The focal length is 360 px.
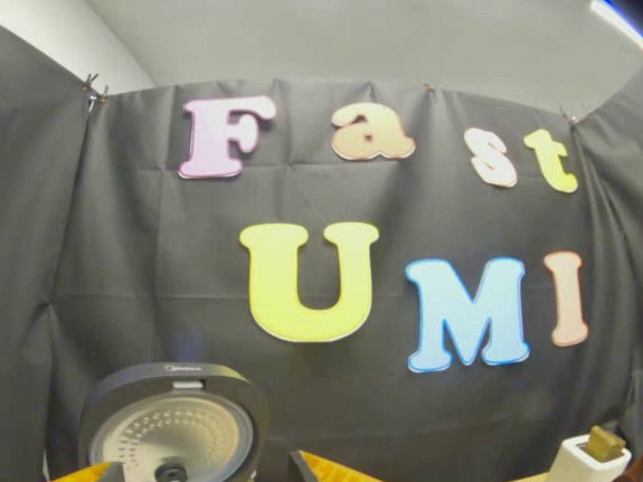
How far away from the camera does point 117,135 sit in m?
1.003

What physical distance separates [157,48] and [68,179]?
7.090 feet

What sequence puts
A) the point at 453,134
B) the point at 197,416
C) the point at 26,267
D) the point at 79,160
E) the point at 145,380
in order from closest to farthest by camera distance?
1. the point at 145,380
2. the point at 197,416
3. the point at 26,267
4. the point at 79,160
5. the point at 453,134

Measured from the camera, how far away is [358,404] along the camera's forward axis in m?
0.778

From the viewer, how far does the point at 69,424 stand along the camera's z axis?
641 millimetres

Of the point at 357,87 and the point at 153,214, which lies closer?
the point at 153,214

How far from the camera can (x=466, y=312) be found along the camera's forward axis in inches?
34.28

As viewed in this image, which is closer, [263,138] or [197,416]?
[197,416]

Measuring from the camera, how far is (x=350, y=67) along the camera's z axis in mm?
2617

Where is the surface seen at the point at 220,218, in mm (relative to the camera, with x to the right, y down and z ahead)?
(-260, -69, 907)

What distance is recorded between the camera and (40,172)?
78.4cm

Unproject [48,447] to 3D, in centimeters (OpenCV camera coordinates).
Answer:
(-70.2, 65.0, 60.2)

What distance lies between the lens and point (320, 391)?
778 mm

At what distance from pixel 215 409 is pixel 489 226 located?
91.3cm

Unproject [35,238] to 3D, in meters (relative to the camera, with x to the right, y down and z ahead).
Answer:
(-0.753, -0.029, 0.732)

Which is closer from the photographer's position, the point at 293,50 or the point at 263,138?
the point at 263,138

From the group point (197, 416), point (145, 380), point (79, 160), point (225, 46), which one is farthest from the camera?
point (225, 46)

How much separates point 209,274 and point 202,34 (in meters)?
2.400

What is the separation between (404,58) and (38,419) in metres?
3.178

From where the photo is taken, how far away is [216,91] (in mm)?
1109

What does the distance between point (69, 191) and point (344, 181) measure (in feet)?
2.732

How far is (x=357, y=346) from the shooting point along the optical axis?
0.825 metres

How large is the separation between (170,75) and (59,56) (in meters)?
1.395
